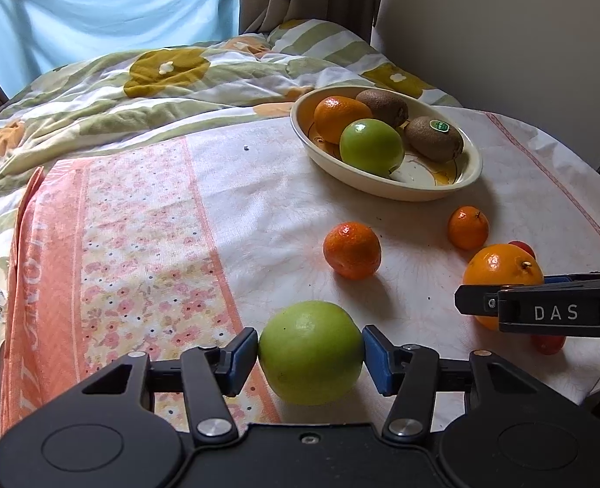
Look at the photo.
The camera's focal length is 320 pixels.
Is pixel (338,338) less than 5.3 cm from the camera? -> No.
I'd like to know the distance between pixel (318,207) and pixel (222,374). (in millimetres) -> Roughly 187 mm in a straight line.
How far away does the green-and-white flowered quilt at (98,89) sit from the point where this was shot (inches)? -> It's 29.6 in away.
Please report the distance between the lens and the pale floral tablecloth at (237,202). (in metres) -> The camera is 0.263 m from the pale floral tablecloth at (237,202).
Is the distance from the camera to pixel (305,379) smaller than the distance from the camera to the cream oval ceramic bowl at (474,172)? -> Yes.
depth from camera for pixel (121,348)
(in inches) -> Maybe 6.9 in.
